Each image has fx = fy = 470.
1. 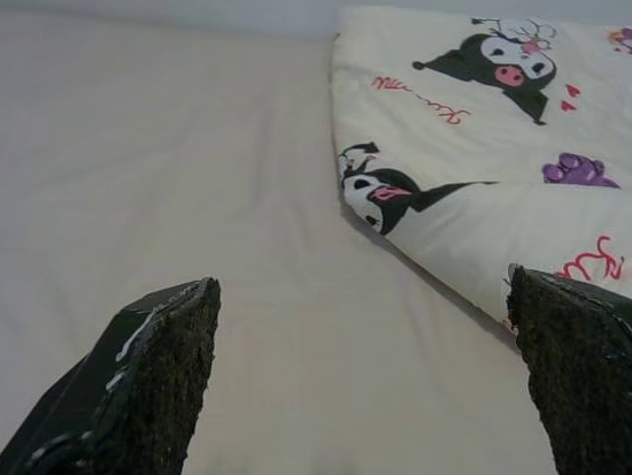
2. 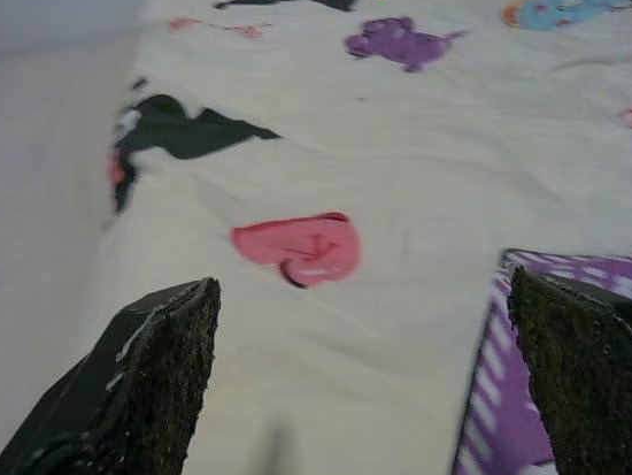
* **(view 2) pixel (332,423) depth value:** 21 cm
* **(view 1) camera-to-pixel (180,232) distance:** 52 cm
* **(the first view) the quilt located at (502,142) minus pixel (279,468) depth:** 24 cm
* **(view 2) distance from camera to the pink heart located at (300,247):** 27 cm
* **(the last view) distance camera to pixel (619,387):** 7 cm
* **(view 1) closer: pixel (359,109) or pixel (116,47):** pixel (359,109)
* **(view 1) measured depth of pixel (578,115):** 65 cm
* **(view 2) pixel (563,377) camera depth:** 8 cm
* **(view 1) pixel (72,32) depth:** 87 cm
